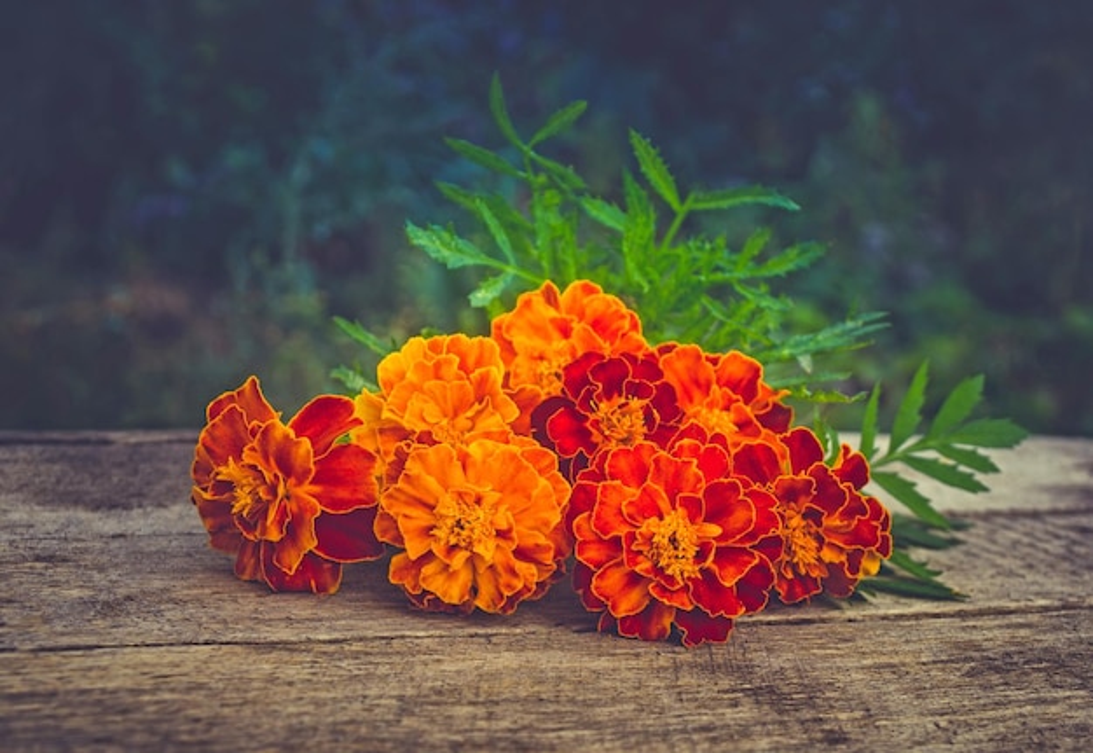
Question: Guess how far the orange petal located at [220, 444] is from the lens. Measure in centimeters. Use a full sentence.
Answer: The distance from the camera to the orange petal located at [220, 444] is 45.9 centimeters.

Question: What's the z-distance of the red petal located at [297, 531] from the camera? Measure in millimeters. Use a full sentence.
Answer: The red petal located at [297, 531] sits 455 millimeters from the camera.

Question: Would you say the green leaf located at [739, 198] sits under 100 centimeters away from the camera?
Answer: yes

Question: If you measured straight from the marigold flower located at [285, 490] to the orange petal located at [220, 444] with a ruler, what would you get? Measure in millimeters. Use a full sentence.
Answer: The estimated distance from the orange petal located at [220, 444] to the marigold flower located at [285, 490] is 20 millimeters.

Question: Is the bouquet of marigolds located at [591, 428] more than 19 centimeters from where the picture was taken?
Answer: yes

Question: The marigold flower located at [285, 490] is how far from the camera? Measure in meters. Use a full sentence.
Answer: In camera coordinates, the marigold flower located at [285, 490] has a depth of 0.453 meters.

